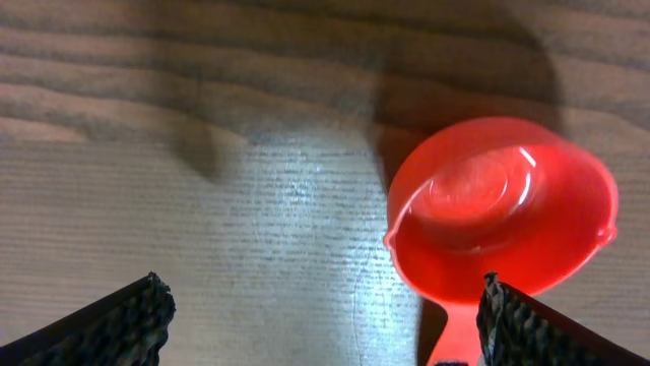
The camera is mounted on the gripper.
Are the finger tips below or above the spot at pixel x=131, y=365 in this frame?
Above.

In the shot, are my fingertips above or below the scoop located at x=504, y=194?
Below.

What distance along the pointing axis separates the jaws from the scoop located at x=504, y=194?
3.7 centimeters.

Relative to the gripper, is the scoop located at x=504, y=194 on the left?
Nope.

